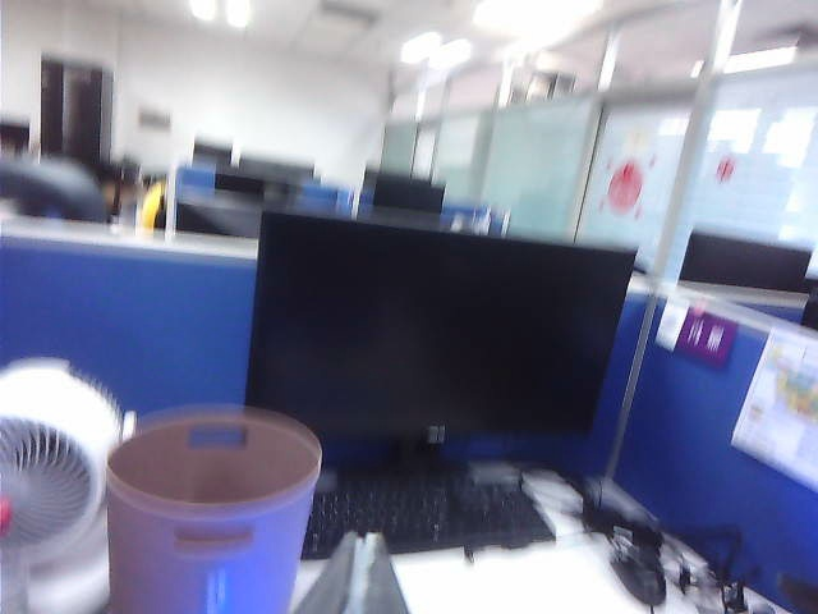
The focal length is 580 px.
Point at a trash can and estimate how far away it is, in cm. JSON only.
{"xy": [211, 513], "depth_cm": 48.8}
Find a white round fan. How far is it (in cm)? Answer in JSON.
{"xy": [51, 462], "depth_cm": 65.8}
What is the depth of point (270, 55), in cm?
539.1
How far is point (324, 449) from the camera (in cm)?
105.9
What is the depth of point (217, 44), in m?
5.245
